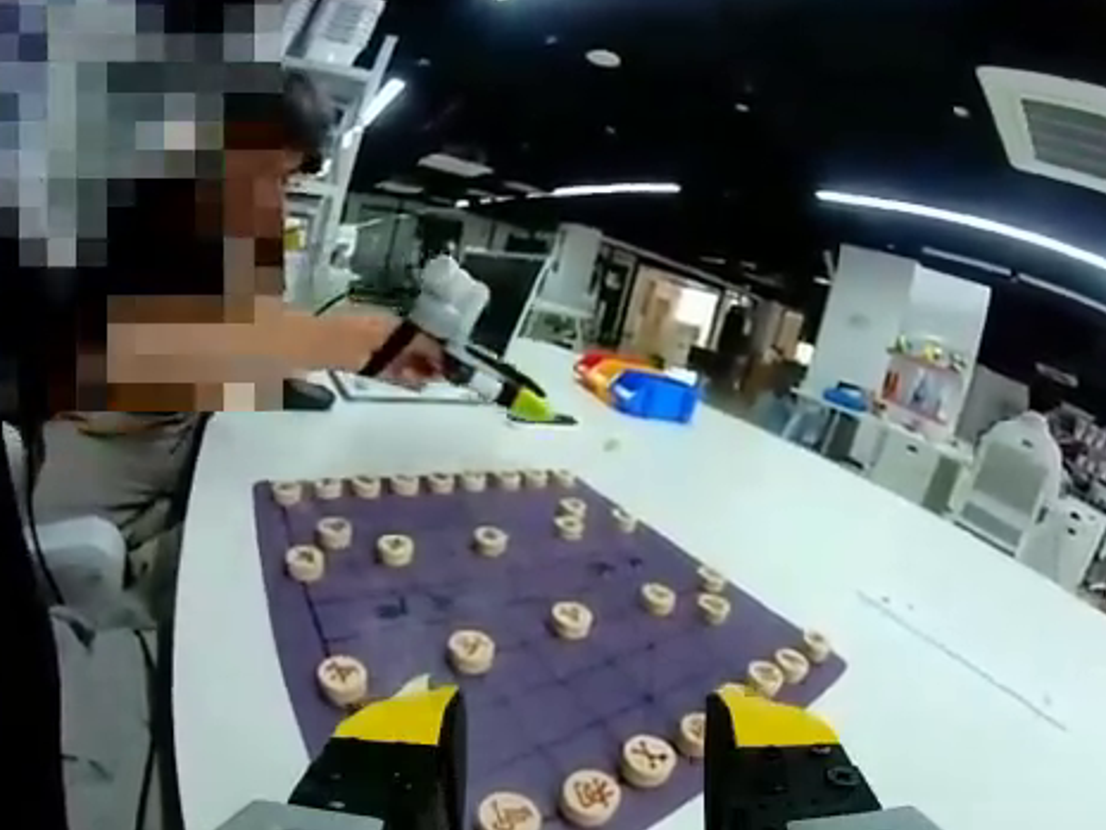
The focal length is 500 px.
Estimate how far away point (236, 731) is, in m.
0.17
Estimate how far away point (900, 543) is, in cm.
65.9
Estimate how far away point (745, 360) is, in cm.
542.4
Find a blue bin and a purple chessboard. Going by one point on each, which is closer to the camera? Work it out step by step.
Blue bin: at (650, 398), depth ~ 101.8 cm
Purple chessboard: at (555, 709), depth ~ 25.4 cm
Compare the depths: 25.4 < 101.8
Closer: purple chessboard
